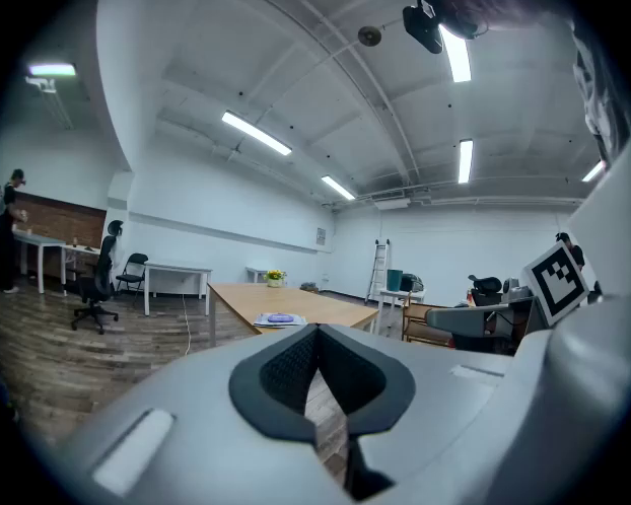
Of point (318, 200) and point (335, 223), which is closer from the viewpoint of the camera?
point (318, 200)

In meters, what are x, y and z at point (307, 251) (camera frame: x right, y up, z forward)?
(-0.241, 0.016, 4.804)

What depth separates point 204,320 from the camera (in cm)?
181.7

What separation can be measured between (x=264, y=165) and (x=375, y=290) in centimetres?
433.1

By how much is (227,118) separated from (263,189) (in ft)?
6.68

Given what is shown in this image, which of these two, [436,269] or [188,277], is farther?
[436,269]

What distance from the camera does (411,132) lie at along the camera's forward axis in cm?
209.3

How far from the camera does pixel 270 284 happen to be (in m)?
1.47

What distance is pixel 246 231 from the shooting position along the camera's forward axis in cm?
326.6

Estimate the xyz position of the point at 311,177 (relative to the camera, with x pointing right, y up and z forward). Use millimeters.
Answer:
(-99, 2030, 3896)

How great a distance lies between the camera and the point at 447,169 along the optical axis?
2738mm

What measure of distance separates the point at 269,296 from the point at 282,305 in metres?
0.23

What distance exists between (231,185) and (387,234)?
4302 millimetres

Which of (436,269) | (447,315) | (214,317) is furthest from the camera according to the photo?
(436,269)

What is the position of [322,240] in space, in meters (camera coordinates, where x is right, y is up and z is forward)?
(0.224, 0.400, 5.190)

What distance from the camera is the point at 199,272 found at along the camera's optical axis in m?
1.88

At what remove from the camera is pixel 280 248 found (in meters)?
4.08

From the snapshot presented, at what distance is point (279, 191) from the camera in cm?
384.2

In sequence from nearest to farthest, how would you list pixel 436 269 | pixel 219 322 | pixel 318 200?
1. pixel 219 322
2. pixel 436 269
3. pixel 318 200

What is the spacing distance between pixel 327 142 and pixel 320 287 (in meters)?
4.30

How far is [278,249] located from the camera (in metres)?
4.02

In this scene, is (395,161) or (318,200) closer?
(395,161)

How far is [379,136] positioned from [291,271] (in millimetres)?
3855
